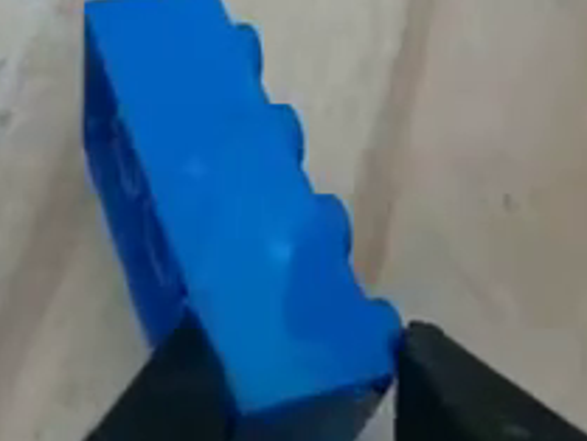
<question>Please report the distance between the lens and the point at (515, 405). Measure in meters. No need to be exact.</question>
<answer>0.08</answer>
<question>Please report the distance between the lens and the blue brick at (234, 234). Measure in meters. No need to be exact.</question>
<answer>0.11</answer>
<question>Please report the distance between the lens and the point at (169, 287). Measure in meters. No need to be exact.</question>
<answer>0.11</answer>
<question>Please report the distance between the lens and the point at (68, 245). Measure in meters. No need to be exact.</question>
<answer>0.14</answer>
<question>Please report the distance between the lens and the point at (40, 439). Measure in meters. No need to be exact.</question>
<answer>0.12</answer>
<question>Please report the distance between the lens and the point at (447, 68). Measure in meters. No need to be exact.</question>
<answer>0.16</answer>
